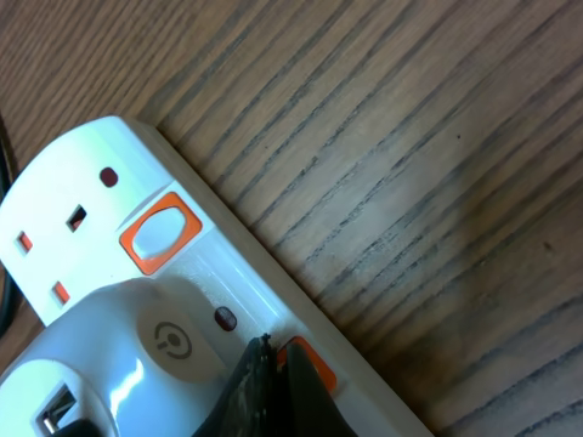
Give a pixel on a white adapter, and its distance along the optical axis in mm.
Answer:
[130, 357], 76 mm

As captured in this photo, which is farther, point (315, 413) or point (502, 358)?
point (502, 358)

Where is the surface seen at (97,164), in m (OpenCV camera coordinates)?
(-0.056, -0.016, 0.113)

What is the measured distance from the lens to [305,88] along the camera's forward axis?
0.118 m

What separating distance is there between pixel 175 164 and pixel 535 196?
0.100 meters

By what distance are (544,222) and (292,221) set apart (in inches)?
2.64

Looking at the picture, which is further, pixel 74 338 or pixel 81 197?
pixel 81 197

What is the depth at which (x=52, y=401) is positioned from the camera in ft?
0.249

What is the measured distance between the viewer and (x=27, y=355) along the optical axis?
8.0 centimetres

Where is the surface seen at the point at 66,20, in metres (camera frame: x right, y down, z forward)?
(-0.086, -0.076, 0.146)

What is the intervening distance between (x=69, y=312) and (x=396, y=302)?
0.083 metres

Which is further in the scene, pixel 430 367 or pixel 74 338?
pixel 430 367

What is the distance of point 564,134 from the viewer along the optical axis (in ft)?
0.320

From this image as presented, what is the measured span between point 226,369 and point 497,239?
0.076 meters

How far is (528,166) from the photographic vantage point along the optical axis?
100 millimetres

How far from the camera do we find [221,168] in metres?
0.128

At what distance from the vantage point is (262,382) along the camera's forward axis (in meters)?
0.070

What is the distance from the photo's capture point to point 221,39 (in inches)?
4.96
